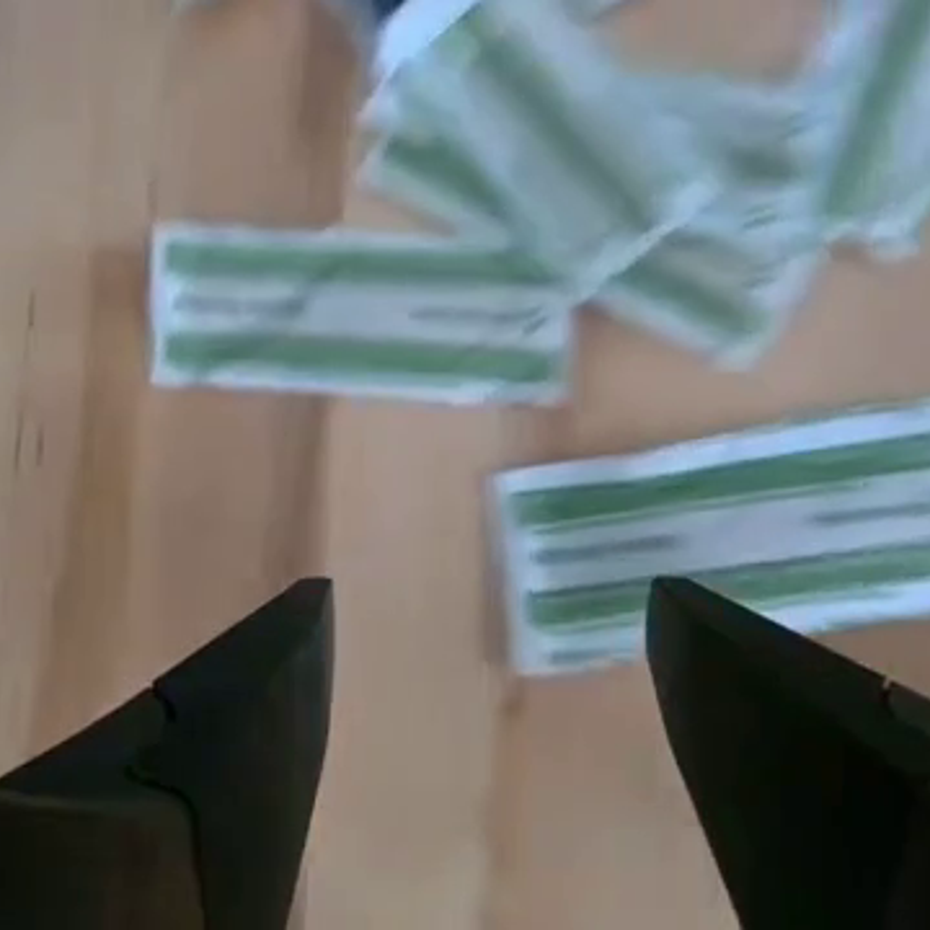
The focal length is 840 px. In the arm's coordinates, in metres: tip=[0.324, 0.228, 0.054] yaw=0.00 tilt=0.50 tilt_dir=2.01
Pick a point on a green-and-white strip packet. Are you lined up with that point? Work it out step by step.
Green-and-white strip packet: at (825, 517)
Where the gripper would land: (538, 584)
Offset right in the picture ≈ 0.053 m
Offset up in the picture ≈ 0.013 m
Picture right, in the arm's axes = (cos(yaw), sin(yaw)) = (cos(0.00), sin(0.00)) = (1.000, 0.000)
Picture up, in the arm's axes = (-sin(yaw), cos(yaw)) = (0.000, 1.000)
Move = offset right · picture right + offset up · picture up = 0.053 · (1.000, 0.000) + 0.013 · (0.000, 1.000) = (0.053, 0.013) m
New position = tip + move = (0.324, 0.228) + (0.053, 0.013) = (0.377, 0.241) m
Length of the move = √(0.053² + 0.013²) = 0.055 m
Lined up (within 0.02 m)? 0.055 ≥ 0.02, so no
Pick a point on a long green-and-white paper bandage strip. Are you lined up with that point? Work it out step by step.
Long green-and-white paper bandage strip: at (502, 73)
Where the gripper would land: (538, 584)
Offset right in the picture ≈ -0.005 m
Offset up in the picture ≈ 0.103 m
Picture right, in the arm's axes = (cos(yaw), sin(yaw)) = (cos(0.00), sin(0.00)) = (1.000, 0.000)
Picture up, in the arm's axes = (-sin(yaw), cos(yaw)) = (0.000, 1.000)
Move = offset right · picture right + offset up · picture up = -0.005 · (1.000, 0.000) + 0.103 · (0.000, 1.000) = (-0.005, 0.103) m
New position = tip + move = (0.324, 0.228) + (-0.005, 0.103) = (0.319, 0.331) m
Length of the move = √((-0.005)² + 0.103²) = 0.103 m
Lined up (within 0.02 m)? 0.103 ≥ 0.02, so no
